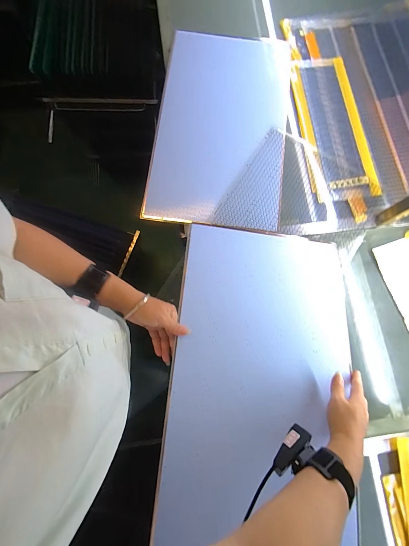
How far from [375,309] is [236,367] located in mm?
387

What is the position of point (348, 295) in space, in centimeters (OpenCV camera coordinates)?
(35.1, 5.6, 58.8)

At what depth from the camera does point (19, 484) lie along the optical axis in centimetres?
16.8

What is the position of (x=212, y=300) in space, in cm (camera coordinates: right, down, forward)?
(1.6, 5.6, 48.9)

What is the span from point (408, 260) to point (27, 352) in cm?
78.7

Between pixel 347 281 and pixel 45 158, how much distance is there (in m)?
1.656

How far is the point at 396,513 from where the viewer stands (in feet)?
1.625

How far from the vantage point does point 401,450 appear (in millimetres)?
512

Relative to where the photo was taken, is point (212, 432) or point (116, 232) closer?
point (212, 432)

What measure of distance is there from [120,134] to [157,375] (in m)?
1.045

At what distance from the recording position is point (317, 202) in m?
0.634

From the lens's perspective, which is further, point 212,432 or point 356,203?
point 356,203

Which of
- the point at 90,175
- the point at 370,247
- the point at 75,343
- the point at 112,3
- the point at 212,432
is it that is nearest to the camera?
the point at 75,343

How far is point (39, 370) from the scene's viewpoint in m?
0.211

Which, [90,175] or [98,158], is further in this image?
[90,175]

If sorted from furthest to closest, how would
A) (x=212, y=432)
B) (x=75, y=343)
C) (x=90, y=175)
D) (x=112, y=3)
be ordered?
(x=90, y=175)
(x=112, y=3)
(x=212, y=432)
(x=75, y=343)

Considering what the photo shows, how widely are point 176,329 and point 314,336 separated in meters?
0.278

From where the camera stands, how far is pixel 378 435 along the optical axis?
0.534 metres

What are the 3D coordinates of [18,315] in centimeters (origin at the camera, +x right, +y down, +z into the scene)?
(-16.5, 3.8, 21.3)

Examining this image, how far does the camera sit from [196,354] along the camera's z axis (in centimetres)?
45.2

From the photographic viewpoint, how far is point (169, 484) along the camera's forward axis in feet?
1.301

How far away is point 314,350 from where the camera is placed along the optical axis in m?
0.481

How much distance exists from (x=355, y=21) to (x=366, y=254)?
2.485 ft
